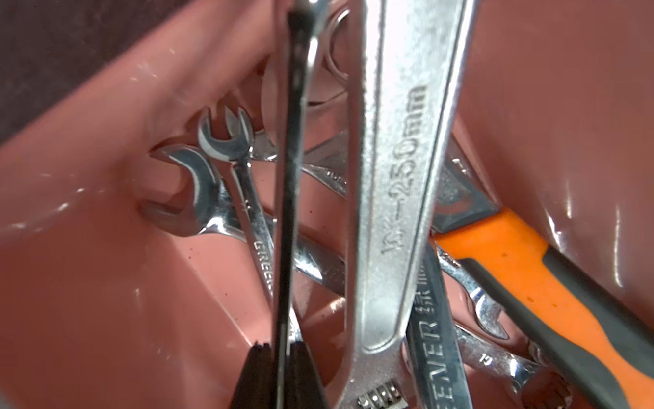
Looking at this photo, what's the depth of the point at (489,340), in centimeters? A rough figure will do. Digits only.

18

how far between the big adjustable wrench near (412,135) and the point at (325,254)
Give it in centimeters. A rough figure will do. Digits only.

9

please estimate depth for the big adjustable wrench near (412,135)
Give it in centimeters. A rough figure will do. Digits only.

8

Does the gap between the lens and the point at (325,254) exceed 8.4 centimeters?

Yes.

